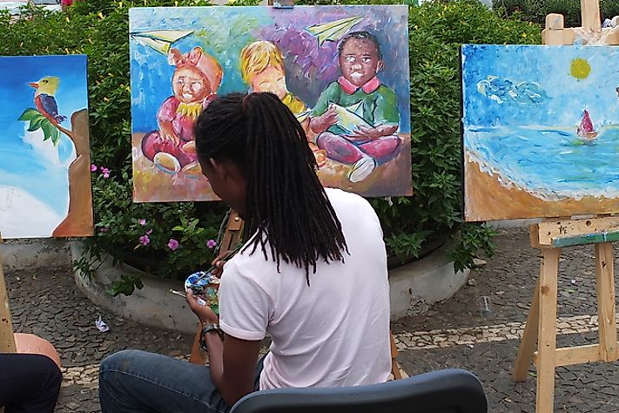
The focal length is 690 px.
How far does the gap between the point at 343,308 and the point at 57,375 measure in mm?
918

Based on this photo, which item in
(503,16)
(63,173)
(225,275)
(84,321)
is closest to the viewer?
(225,275)

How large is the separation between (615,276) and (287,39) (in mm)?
2803

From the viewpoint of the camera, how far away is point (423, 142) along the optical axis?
3652 millimetres

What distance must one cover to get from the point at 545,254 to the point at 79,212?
1656 millimetres

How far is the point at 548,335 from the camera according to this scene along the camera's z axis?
2.46 m

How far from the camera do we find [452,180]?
3541mm

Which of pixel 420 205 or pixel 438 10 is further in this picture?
pixel 438 10

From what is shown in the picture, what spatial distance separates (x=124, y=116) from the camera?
3.53 metres

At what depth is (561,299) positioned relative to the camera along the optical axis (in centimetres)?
402

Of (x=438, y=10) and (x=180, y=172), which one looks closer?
(x=180, y=172)

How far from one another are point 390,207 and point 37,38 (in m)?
2.22

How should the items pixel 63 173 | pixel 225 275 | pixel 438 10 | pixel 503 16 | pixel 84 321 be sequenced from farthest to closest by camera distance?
1. pixel 503 16
2. pixel 438 10
3. pixel 84 321
4. pixel 63 173
5. pixel 225 275

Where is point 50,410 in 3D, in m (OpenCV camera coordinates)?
(-0.75, 0.59, 1.96)

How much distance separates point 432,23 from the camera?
489cm

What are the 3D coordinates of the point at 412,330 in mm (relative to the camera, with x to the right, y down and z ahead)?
(538, 652, 3635)

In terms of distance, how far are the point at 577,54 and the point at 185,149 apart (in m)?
1.49

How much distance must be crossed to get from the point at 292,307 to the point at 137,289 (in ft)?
7.32

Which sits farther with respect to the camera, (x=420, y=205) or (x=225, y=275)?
(x=420, y=205)

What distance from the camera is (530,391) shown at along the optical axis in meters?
3.03

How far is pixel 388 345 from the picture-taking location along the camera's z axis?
1695 millimetres

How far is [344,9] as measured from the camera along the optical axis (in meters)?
2.77

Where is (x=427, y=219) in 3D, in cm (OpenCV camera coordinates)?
(64, 7, 378)
